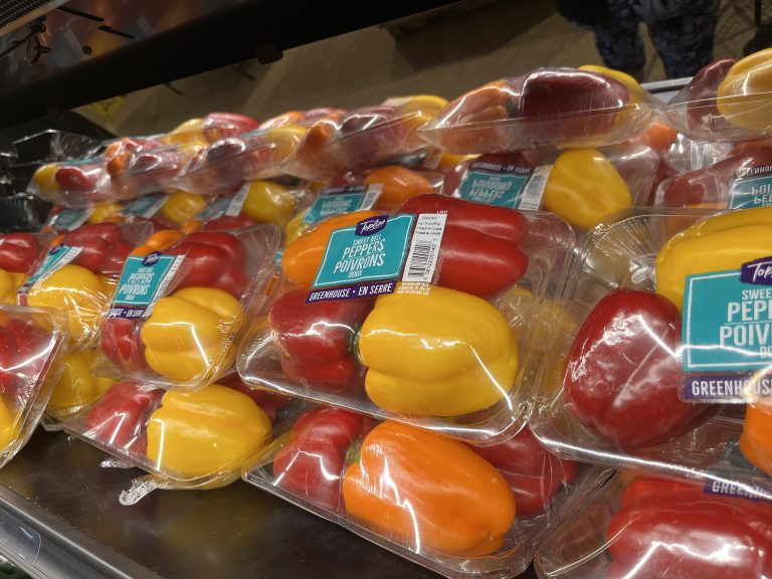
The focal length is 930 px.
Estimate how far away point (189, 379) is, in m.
0.679
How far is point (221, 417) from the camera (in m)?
0.665
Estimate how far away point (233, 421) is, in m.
0.668
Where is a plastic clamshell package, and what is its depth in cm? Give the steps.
Location: (421, 334)
Endpoints: (240, 370), (554, 295)
Apparent size = sqrt((554 - 240)^2 + (370 - 295)^2) = 323 px
Actual size ≈ 19.5 cm
Depth = focal length * actual size / apparent size = 930 * 19.5 / 323 = 56.1 cm
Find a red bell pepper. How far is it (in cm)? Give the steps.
Location: (631, 372)
Endpoints: (617, 290), (643, 446)
Apparent size = sqrt((643 - 617)^2 + (446 - 290)^2) = 158 px
Actual size ≈ 8.2 cm
Depth = focal length * actual size / apparent size = 930 * 8.2 / 158 = 48.3 cm
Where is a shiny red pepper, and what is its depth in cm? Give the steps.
Location: (476, 244)
Endpoints: (419, 195), (516, 281)
Apparent size = sqrt((516 - 419)^2 + (281 - 195)^2) = 130 px
Actual size ≈ 8.0 cm
Depth = focal length * actual size / apparent size = 930 * 8.0 / 130 = 57.2 cm
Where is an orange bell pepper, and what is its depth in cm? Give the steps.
Location: (429, 493)
Endpoints: (355, 462), (510, 525)
Apparent size = sqrt((510 - 355)^2 + (525 - 462)^2) = 167 px
Actual size ≈ 9.7 cm
Depth = focal length * actual size / apparent size = 930 * 9.7 / 167 = 54.0 cm
